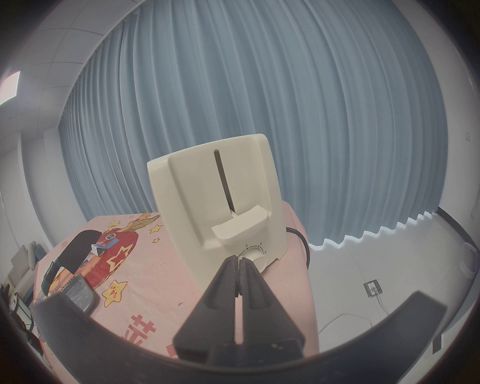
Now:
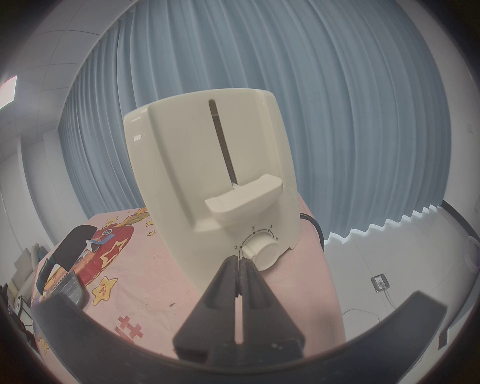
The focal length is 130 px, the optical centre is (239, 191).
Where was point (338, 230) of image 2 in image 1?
[333, 236]
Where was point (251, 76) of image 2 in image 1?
[251, 87]
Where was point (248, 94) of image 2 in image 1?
[246, 141]
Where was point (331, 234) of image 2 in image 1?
[325, 240]
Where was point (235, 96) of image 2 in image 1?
[235, 145]
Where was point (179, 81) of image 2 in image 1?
[181, 88]
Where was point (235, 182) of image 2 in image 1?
[233, 210]
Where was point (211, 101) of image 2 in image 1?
[216, 151]
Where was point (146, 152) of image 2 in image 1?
[168, 193]
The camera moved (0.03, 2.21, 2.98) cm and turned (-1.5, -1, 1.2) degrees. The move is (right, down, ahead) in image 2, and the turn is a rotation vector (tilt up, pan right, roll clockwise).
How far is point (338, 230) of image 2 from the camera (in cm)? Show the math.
Match in image 1: (333, 236)
Lens distortion: too large to triangulate
Estimated depth ≈ 88.3 cm
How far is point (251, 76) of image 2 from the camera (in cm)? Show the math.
Match in image 1: (251, 87)
Lens distortion: too large to triangulate
Estimated depth ≈ 57.3 cm
